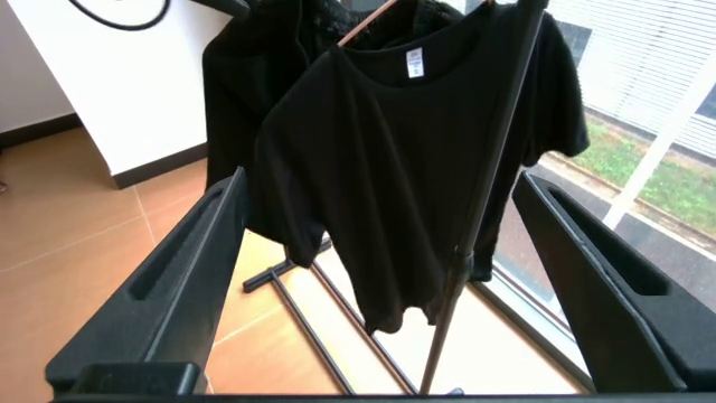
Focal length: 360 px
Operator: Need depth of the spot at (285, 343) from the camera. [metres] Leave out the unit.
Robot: 1.18
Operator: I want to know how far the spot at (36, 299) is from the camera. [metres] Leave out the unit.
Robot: 1.30
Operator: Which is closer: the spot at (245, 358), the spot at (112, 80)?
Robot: spot at (245, 358)
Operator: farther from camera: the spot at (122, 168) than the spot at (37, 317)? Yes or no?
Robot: yes
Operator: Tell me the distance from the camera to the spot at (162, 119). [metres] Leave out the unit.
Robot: 1.74
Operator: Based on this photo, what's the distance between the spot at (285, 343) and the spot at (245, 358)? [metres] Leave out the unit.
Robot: 0.13
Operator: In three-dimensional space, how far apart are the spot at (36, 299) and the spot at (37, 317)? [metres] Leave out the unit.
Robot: 0.09
